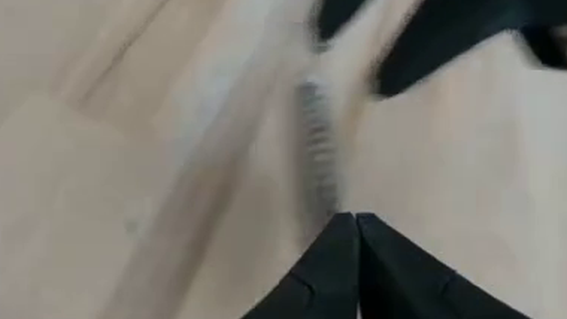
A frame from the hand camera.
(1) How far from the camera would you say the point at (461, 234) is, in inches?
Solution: 10.0 inches.
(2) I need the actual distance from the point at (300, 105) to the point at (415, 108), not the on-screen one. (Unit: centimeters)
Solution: 7.8 centimeters.
